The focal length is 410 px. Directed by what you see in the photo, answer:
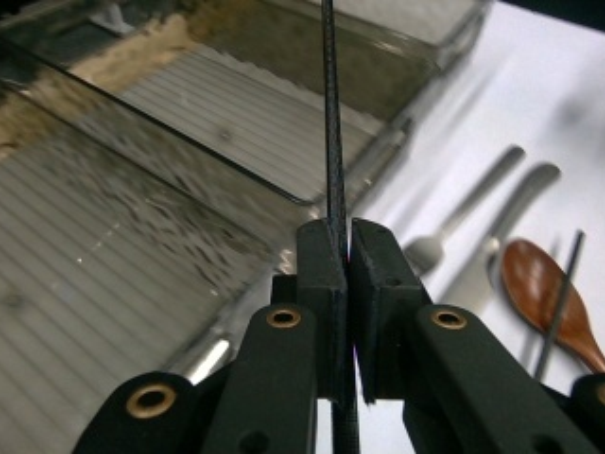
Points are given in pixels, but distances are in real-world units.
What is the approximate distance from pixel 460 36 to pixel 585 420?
330mm

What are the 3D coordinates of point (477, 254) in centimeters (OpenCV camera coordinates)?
(11.5, 1.8, 26.7)

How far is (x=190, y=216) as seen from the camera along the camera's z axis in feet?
0.67

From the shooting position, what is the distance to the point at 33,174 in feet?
0.96

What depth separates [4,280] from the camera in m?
0.24

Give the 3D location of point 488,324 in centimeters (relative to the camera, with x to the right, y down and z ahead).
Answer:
(11.0, 5.8, 24.1)

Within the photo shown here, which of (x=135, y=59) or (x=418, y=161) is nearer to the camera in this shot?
(x=418, y=161)

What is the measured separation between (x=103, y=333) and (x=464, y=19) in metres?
0.34

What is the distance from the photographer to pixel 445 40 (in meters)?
0.29

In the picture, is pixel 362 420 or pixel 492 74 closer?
pixel 362 420

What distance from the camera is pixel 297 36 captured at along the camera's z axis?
325 millimetres

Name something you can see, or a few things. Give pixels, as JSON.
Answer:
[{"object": "chopstick", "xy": [333, 142]}]

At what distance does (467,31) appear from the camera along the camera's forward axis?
34.2 cm

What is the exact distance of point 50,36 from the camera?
0.30 meters

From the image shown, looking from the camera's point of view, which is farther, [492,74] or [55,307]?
[492,74]

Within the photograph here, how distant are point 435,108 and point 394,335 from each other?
1.078 ft

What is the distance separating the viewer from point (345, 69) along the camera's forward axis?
12.65 inches

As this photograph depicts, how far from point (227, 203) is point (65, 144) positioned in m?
0.11
